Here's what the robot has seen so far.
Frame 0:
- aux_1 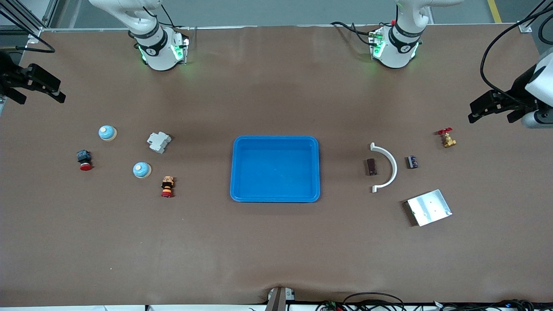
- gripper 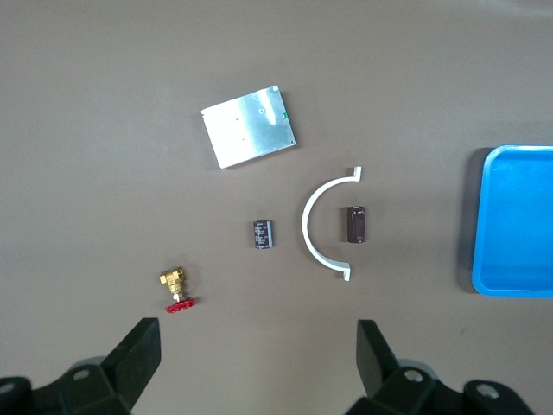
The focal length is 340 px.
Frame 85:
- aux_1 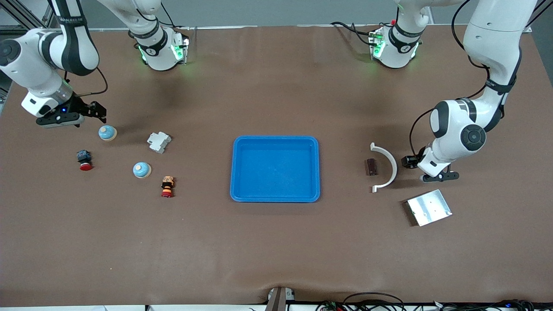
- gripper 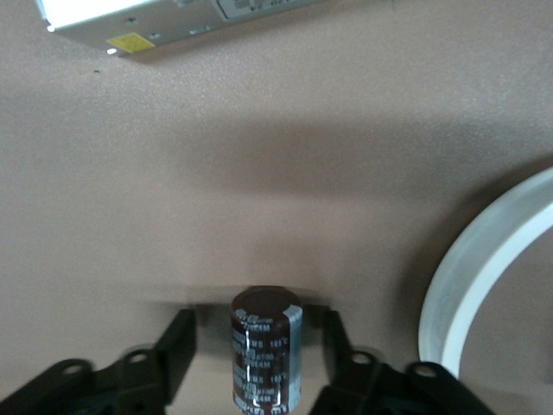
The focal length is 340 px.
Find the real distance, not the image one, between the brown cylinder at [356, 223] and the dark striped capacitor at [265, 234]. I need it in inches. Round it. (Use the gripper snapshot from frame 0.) 6 inches
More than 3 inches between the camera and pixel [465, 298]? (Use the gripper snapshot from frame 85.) yes
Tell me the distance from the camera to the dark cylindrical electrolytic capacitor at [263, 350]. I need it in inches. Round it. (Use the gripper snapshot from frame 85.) 5 inches
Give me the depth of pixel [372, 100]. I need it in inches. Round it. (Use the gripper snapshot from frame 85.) 5 inches
